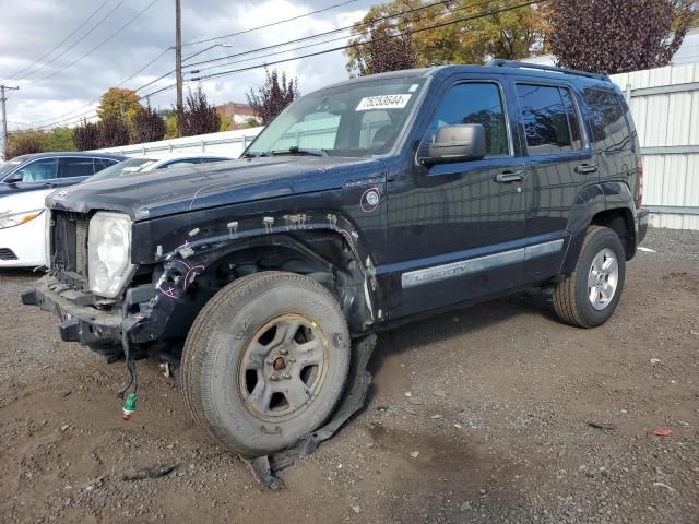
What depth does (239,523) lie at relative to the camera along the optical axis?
8.10ft

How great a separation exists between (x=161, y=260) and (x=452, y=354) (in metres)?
2.58

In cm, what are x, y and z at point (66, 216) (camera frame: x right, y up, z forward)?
(-165, 26, 338)

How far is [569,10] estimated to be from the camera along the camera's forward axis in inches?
571

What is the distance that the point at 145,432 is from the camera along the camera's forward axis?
3266mm

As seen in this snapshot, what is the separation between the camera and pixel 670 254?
8.19m

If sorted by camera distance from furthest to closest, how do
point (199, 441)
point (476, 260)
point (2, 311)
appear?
1. point (2, 311)
2. point (476, 260)
3. point (199, 441)

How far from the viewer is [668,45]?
15.1 m

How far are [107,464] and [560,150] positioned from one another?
3.71 m

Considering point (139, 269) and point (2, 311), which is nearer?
point (139, 269)

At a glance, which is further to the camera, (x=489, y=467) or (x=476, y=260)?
(x=476, y=260)

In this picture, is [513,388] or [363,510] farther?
[513,388]

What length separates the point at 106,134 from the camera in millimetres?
35750

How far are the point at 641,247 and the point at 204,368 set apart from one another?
26.4ft

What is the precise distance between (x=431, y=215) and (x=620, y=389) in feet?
5.61

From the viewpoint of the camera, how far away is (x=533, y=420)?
11.1 ft

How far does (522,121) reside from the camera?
418 cm

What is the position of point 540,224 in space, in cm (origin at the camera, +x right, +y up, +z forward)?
(139, 28, 426)

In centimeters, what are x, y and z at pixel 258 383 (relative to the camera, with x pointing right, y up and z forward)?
(-46, -61, 291)

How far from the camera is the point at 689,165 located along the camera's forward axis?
989 cm

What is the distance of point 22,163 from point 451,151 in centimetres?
816

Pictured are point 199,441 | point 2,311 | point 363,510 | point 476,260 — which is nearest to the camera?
point 363,510

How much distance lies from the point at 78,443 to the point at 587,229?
3970mm
